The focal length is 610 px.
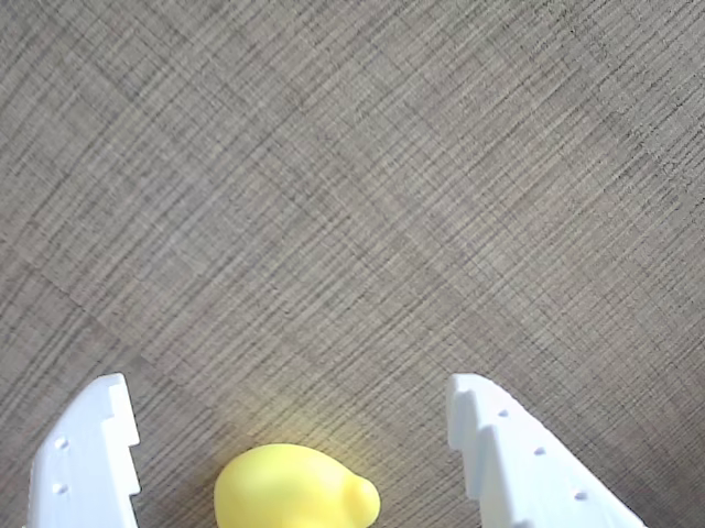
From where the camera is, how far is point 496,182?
0.329ft

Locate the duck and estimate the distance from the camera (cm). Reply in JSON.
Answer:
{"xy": [295, 491], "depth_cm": 10.1}

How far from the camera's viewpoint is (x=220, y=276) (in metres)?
0.097

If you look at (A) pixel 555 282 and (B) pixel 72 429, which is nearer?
(B) pixel 72 429

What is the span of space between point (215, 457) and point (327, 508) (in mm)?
27

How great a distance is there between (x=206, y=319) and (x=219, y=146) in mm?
30

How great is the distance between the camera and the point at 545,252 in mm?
108

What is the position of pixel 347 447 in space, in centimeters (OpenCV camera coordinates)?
(-1.0, 3.8, 11.7)

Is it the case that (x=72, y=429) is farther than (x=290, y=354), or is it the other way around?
(x=290, y=354)

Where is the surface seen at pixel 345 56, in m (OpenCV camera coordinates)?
(-0.008, -0.031, 0.087)

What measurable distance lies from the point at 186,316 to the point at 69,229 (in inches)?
1.04

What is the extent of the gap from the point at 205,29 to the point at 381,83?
0.029 meters

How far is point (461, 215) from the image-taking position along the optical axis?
102 mm

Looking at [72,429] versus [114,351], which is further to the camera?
[114,351]

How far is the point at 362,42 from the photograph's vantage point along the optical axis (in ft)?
0.284

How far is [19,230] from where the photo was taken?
0.085 meters

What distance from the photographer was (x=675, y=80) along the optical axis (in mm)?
98

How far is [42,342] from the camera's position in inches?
3.71
